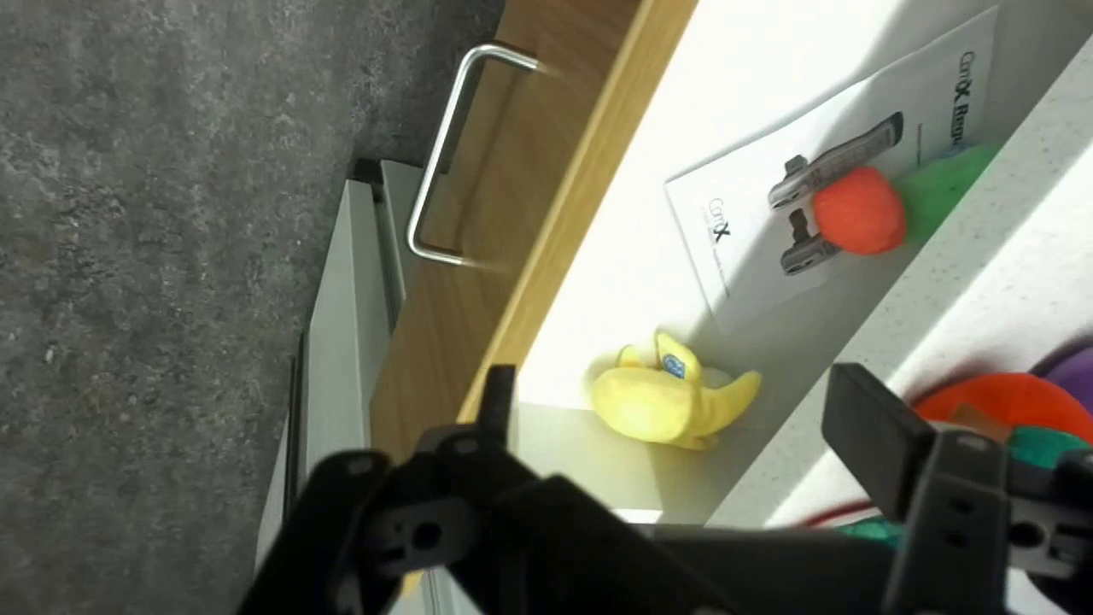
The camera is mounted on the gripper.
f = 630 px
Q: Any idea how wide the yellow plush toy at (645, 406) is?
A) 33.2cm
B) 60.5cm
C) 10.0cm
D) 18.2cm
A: C
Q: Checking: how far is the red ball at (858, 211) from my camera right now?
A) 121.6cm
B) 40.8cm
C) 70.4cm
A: B
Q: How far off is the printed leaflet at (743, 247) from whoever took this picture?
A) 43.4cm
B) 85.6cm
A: A
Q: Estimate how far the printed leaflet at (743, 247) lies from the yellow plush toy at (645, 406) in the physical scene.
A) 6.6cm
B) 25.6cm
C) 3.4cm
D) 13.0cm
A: D
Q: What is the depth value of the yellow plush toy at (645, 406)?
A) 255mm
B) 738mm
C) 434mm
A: C
